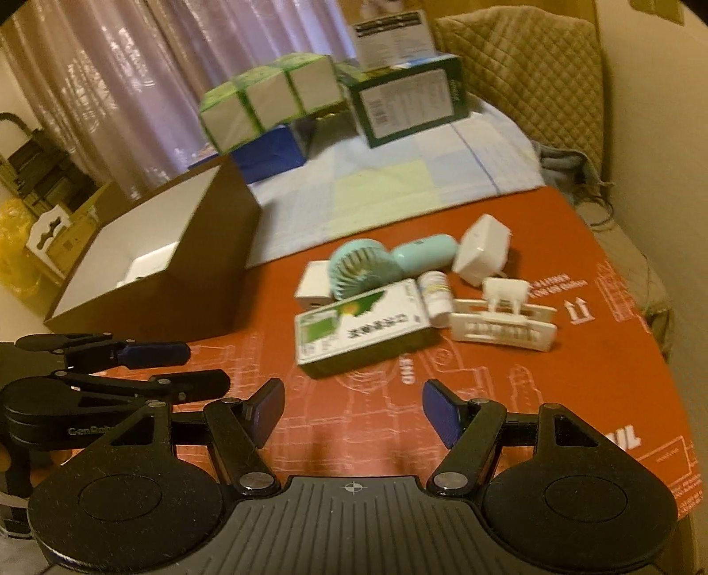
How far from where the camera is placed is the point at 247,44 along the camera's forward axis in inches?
40.51

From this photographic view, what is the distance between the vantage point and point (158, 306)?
0.30m

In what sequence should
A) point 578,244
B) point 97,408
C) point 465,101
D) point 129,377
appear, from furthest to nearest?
point 465,101
point 129,377
point 578,244
point 97,408

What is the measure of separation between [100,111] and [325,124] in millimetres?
1429

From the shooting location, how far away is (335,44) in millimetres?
1073

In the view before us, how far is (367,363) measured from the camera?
0.27 metres

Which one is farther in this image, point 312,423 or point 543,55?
point 543,55

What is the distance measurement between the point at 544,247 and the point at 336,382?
23.5 centimetres

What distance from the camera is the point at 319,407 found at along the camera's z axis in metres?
0.26

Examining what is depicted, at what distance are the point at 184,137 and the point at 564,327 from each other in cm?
167.5

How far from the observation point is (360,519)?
1.85 inches

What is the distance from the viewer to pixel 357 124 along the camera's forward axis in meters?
0.50

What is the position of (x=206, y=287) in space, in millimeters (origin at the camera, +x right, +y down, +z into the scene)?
(-148, -16, 316)

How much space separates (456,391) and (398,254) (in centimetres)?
12.8

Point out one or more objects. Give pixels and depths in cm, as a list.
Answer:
- green-and-white flat box [365, 328]: 25.5 cm
- small white bottle [436, 294]: 26.1 cm
- mint hand fan [381, 266]: 27.8 cm
- brown box [146, 283]: 27.3 cm
- white plastic clip [505, 323]: 21.6 cm
- white socket cube [482, 249]: 24.5 cm

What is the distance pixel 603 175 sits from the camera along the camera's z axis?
0.67m

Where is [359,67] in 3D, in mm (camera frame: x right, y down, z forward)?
(13, -387, 442)

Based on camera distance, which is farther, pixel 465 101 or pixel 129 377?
pixel 465 101
